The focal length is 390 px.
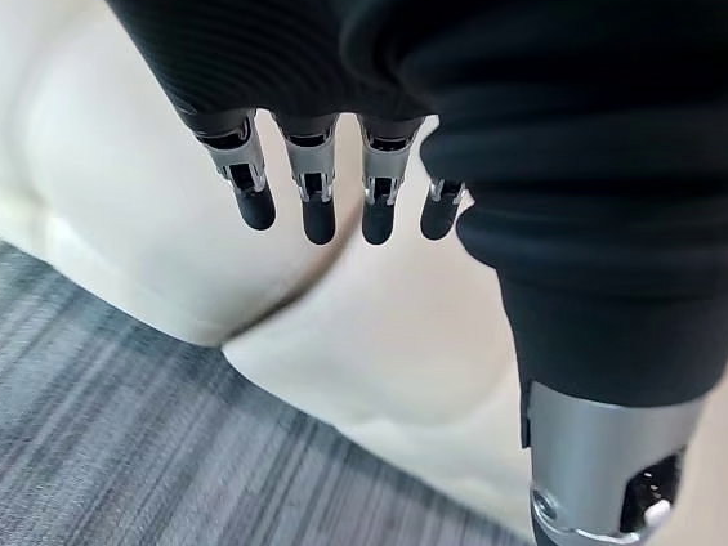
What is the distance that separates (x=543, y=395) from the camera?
0.063 metres

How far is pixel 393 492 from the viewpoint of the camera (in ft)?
2.297

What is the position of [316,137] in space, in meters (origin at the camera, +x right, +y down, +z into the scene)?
(-0.015, -0.044, 0.131)

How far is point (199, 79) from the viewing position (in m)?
0.082

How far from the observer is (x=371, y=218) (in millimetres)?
182

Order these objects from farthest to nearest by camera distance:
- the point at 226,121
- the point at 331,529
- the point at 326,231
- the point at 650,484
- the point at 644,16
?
the point at 331,529
the point at 326,231
the point at 226,121
the point at 650,484
the point at 644,16

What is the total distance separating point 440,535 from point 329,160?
2.680 ft

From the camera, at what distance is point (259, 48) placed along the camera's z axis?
7.1 centimetres

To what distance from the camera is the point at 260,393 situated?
24.39 inches

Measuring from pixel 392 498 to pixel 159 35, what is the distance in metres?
0.776

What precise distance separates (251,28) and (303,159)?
0.079 meters

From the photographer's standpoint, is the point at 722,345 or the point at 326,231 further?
the point at 326,231

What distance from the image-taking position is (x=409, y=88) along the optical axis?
0.062 metres

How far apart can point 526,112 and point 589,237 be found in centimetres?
1.8

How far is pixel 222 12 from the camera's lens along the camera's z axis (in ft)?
0.210

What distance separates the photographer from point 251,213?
6.66 inches

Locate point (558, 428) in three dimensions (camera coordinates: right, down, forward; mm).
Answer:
(33, 26, 62)

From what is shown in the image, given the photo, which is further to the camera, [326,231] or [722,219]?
[326,231]

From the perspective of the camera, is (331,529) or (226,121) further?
(331,529)

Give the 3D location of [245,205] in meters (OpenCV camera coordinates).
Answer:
(-0.047, -0.027, 0.163)

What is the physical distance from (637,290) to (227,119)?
101mm

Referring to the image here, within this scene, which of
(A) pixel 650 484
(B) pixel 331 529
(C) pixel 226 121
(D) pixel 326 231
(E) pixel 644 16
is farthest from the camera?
(B) pixel 331 529
